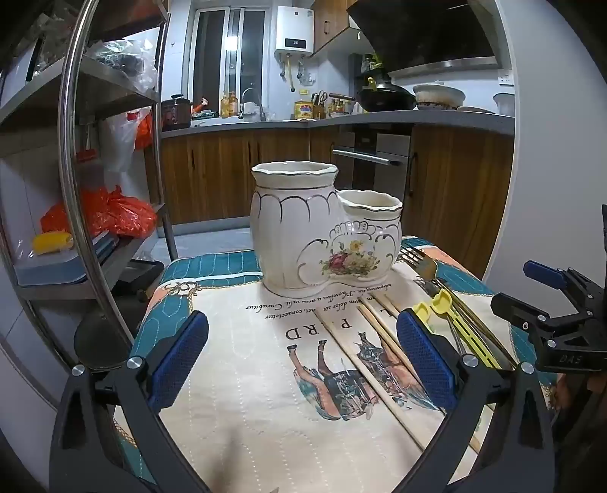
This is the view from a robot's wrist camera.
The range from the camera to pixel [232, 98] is 174.5 centimeters.
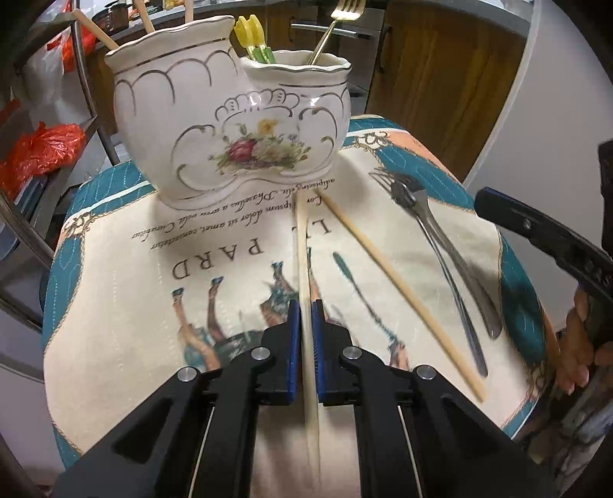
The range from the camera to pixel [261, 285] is 13.6 centimeters.
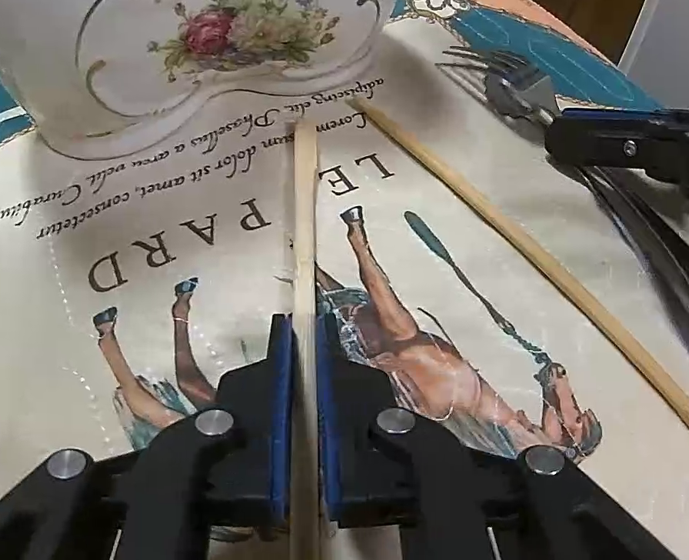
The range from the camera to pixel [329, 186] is 16.1 centimeters.
